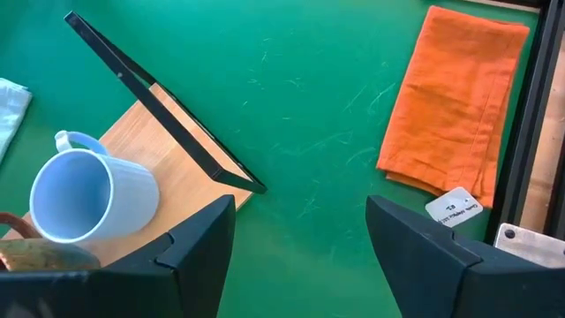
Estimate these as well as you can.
### Which way do we move the brown mug to line it up with the gripper, right or left in the photo?
right

### Along the horizontal axis, is the handle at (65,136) left of the end effector?
Yes.

### In the image, should the handle move up or down to reach the brown mug?
down

### Does a forward translation of 25 cm carry the gripper's fingertips past the point level with the brown mug?
Yes.

